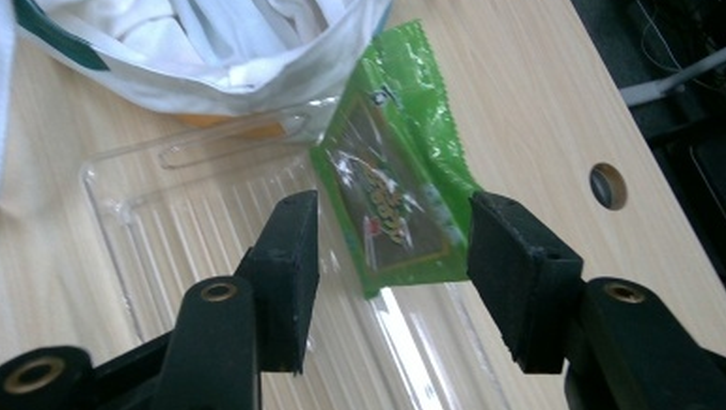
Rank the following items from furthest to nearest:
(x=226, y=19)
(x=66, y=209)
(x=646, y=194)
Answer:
(x=646, y=194) → (x=226, y=19) → (x=66, y=209)

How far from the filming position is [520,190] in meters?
0.36

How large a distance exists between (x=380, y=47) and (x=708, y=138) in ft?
3.21

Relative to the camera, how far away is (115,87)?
220mm

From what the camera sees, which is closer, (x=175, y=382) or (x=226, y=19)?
(x=175, y=382)

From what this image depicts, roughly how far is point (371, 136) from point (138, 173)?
165 mm

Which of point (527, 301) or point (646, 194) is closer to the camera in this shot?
point (527, 301)

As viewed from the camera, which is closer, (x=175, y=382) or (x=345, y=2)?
(x=175, y=382)

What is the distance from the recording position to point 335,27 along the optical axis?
0.692 ft

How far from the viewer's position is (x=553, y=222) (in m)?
0.37

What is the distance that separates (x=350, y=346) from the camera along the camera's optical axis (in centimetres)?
28.2

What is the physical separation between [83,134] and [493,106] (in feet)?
1.07

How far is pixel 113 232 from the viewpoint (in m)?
0.25

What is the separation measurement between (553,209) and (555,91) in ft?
0.42

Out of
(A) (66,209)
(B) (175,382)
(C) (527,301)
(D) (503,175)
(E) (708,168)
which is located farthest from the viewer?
(E) (708,168)

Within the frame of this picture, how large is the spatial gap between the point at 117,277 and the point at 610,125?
1.524ft

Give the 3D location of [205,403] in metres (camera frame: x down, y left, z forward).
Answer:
(0.023, 0.018, 0.048)

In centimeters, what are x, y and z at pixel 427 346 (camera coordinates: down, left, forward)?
(10.3, -4.7, 30.0)

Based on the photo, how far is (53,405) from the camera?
0.05m

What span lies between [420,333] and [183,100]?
0.22 m

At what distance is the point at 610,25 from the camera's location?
151.4cm

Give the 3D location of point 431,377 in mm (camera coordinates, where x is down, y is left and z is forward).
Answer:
(124, -49, 296)

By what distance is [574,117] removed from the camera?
0.41 meters
